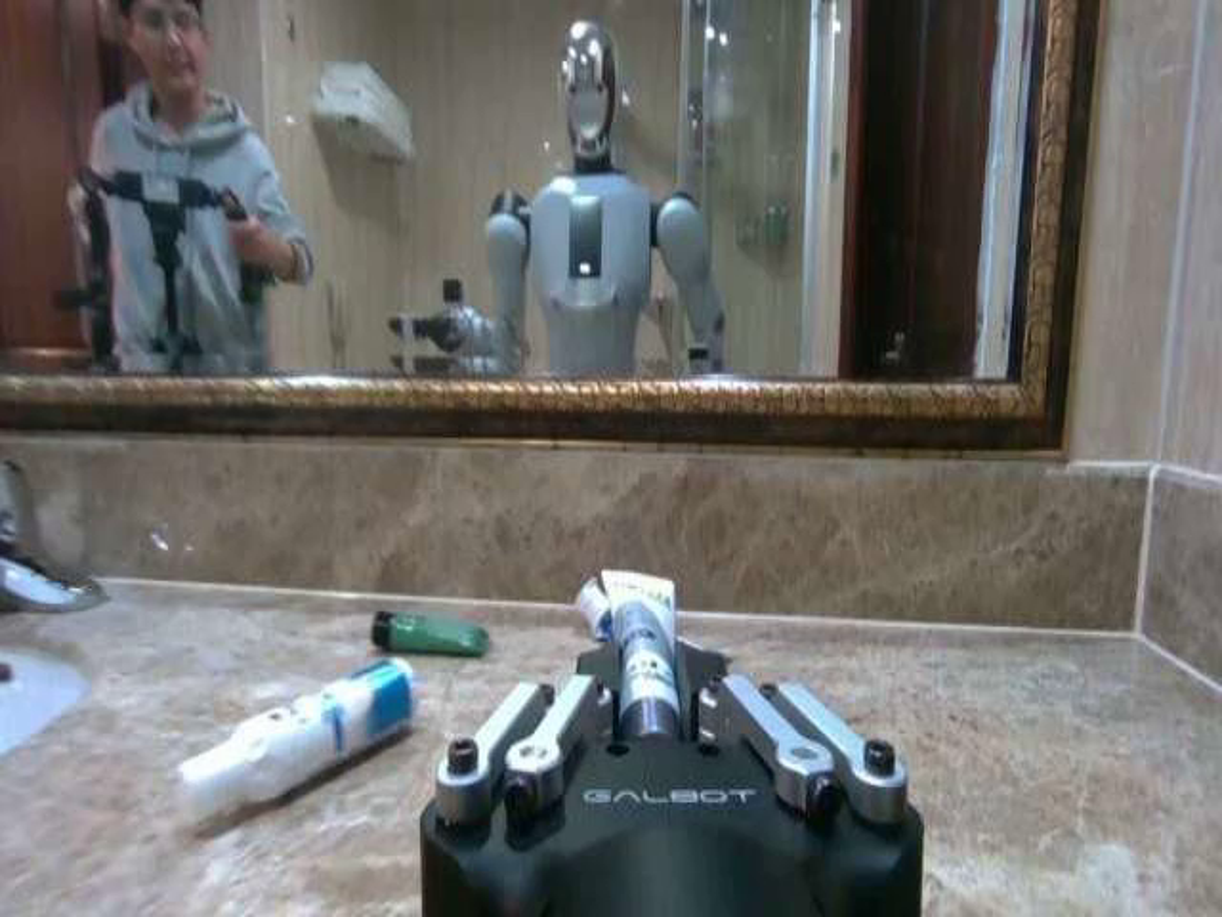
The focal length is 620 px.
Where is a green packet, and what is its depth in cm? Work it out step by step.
Pixel: (434, 635)
Endpoints: (373, 631), (487, 637)
Apparent size = sqrt((487 - 373)^2 + (637 - 631)^2) = 114 px
Actual size ≈ 9.9 cm
Depth = focal length * actual size / apparent size = 620 * 9.9 / 114 = 53.8 cm
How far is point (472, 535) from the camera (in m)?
0.650
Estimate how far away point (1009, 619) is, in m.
0.593
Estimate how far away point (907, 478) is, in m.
0.591
